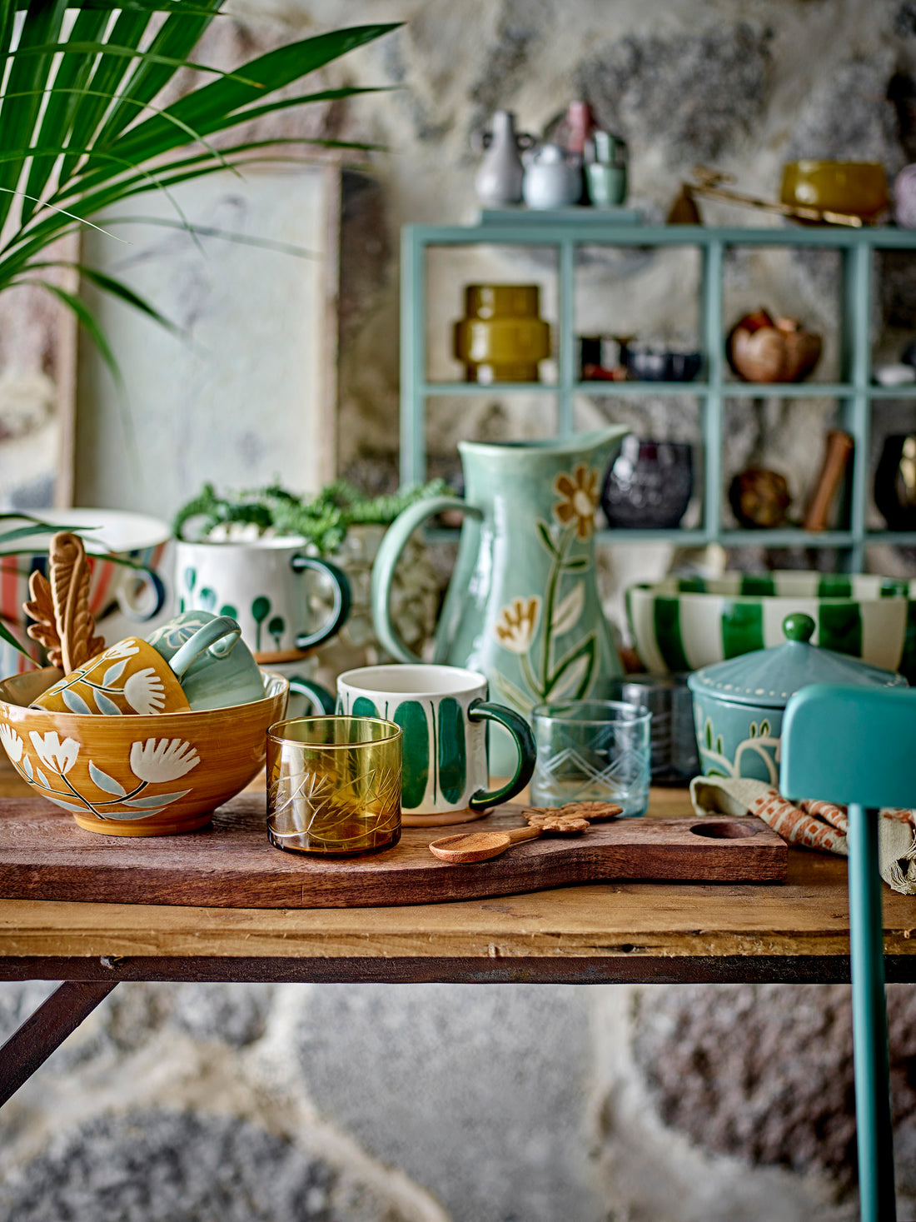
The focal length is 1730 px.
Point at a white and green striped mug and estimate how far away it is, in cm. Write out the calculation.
Location: (440, 738)
Opposite edges: (369, 667), (501, 800)
Span in pixels = sqrt((501 - 369)**2 + (800 - 667)**2) = 187 px
Physical span ~ 11.3 cm
Distance = focal length * physical span / span in pixels = 1730 * 11.3 / 187 = 104.5 cm
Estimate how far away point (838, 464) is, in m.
1.73
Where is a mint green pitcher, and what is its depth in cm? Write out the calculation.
Location: (520, 575)
Opposite edges: (500, 772), (531, 442)
Span in pixels = sqrt((531 - 500)**2 + (772 - 442)**2) = 331 px
Physical span ~ 22.5 cm
Distance = focal length * physical span / span in pixels = 1730 * 22.5 / 331 = 117.6 cm
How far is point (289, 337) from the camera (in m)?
1.74
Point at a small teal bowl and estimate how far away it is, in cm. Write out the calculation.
Location: (764, 700)
Opposite edges: (698, 747), (844, 654)
Span in pixels = sqrt((844 - 698)**2 + (747 - 654)**2) = 173 px
Physical span ~ 11.0 cm
Distance = focal length * physical span / span in pixels = 1730 * 11.0 / 173 = 110.0 cm
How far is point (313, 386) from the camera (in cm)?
174.1
